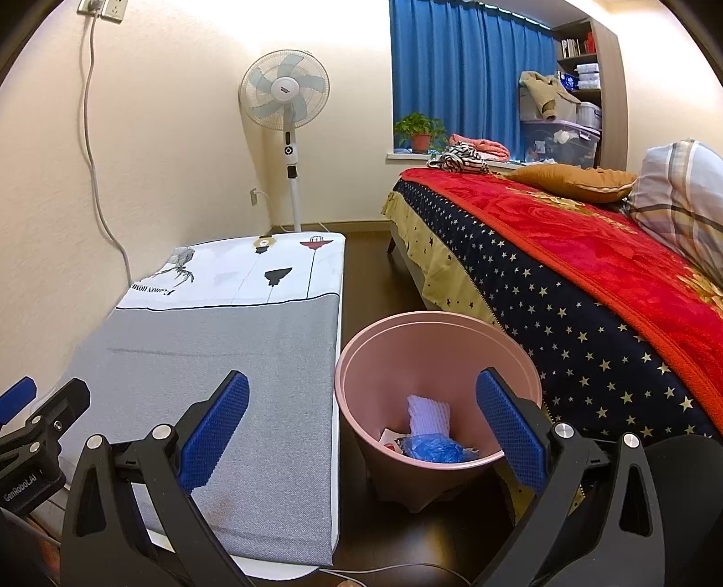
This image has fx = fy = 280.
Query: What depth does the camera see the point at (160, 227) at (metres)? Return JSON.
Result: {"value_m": 0.592}
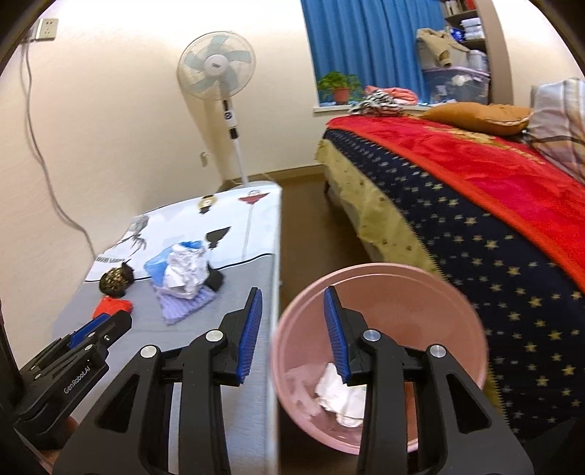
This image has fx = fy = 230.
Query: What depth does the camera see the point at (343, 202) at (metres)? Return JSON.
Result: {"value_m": 0.843}
